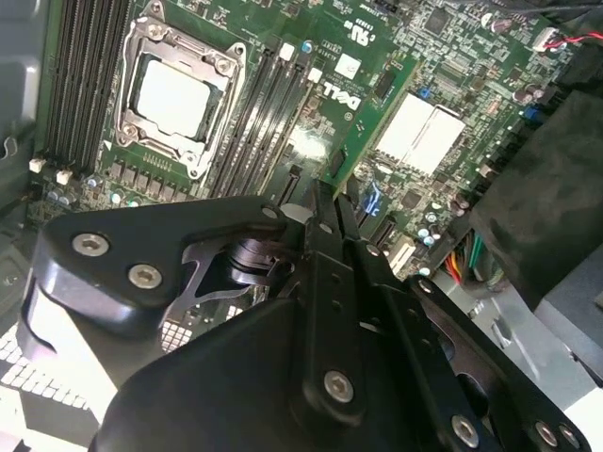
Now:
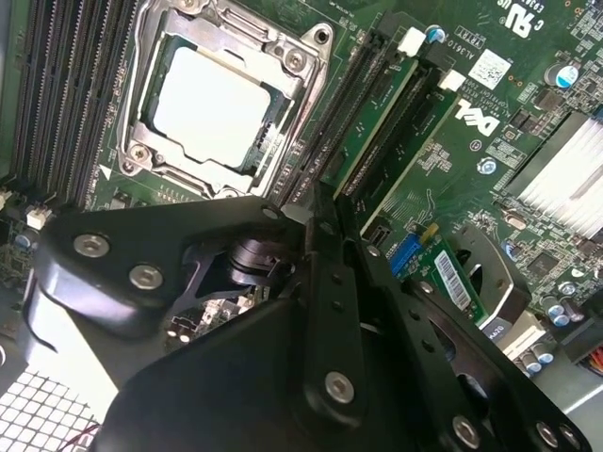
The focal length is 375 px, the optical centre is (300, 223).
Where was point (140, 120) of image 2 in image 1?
[129, 107]
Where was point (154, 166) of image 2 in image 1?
[140, 139]
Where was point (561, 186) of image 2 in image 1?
[400, 140]
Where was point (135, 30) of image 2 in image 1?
[123, 50]
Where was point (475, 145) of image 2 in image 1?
[348, 116]
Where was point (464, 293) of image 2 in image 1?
hidden
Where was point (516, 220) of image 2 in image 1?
[385, 168]
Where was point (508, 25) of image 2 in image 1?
[353, 39]
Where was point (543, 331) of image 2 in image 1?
[414, 247]
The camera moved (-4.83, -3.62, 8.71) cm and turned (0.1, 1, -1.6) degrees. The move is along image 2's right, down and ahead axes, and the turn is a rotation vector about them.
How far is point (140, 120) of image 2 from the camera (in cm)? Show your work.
In image 1: (129, 107)
Lens distortion: small
Without the rotation = (129, 107) rotated by (-0.1, -1, 1.6) degrees = (124, 102)
Disparity in y = 102 - 120 = -18 px
Pixels from centre = 102 - 223 = -121 px
Depth = (focal length * move down - pixels from centre * move ahead) / disparity = (375 * (-3.62) - (-121) * 8.71) / (-18) = (-1357.5 - (-1053.91)) / (-18) = -303.59 / (-18) = 16.9 cm
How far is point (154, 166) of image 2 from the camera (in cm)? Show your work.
In image 1: (140, 139)
Lens distortion: small
Without the rotation = (140, 139) rotated by (-0.1, -1, 1.6) degrees = (135, 134)
Disparity in y = 134 - 166 = -32 px
Pixels from centre = 134 - 223 = -89 px
Depth = (focal length * move down - pixels from centre * move ahead) / disparity = (375 * (-3.62) - (-89) * 8.71) / (-32) = (-1357.5 - (-775.19)) / (-32) = -582.31 / (-32) = 18.2 cm
